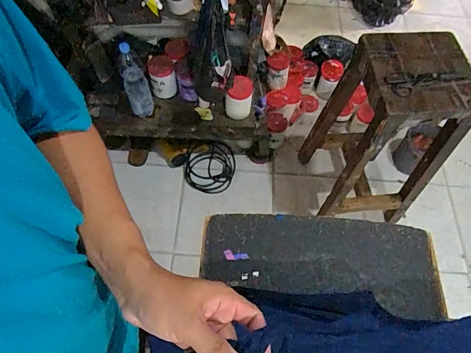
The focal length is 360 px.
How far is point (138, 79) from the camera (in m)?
1.277
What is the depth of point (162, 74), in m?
1.420
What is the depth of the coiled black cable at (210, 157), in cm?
163.9
